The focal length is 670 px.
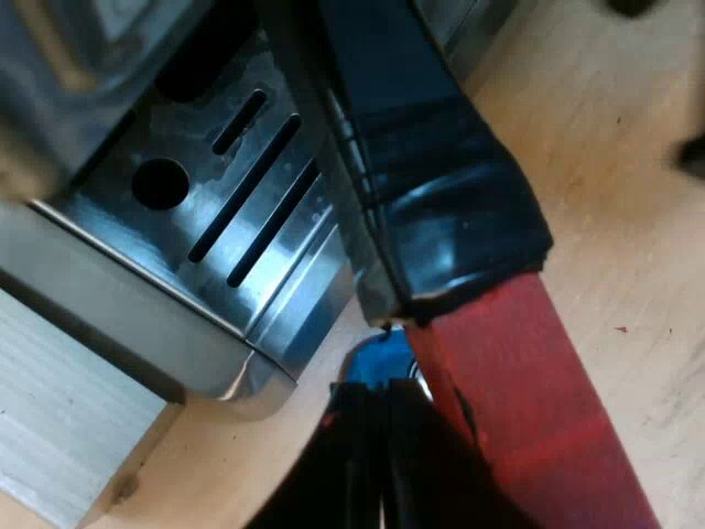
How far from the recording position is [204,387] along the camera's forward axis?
0.226 metres

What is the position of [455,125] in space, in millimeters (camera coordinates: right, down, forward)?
(14, -24, 103)

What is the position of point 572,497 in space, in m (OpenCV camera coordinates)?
(0.028, 0.028, 0.089)

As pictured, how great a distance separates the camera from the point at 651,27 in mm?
343

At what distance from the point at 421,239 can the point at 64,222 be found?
0.553 ft

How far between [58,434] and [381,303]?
6.32 inches

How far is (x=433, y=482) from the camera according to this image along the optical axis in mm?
82

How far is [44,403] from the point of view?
21.7 centimetres

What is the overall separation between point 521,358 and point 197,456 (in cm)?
20.6

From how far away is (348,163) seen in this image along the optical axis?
0.100 m

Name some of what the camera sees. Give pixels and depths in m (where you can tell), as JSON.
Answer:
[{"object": "pale wooden block", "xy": [66, 407], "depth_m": 0.218}, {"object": "espresso machine", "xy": [133, 66]}]

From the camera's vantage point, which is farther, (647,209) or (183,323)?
(647,209)

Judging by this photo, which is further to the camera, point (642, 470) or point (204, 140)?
point (642, 470)

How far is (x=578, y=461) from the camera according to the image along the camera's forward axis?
9.0cm

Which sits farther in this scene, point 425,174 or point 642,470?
point 642,470

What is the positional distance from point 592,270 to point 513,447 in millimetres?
239

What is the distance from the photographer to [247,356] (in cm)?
22.6

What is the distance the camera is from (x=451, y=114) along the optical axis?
0.339 feet
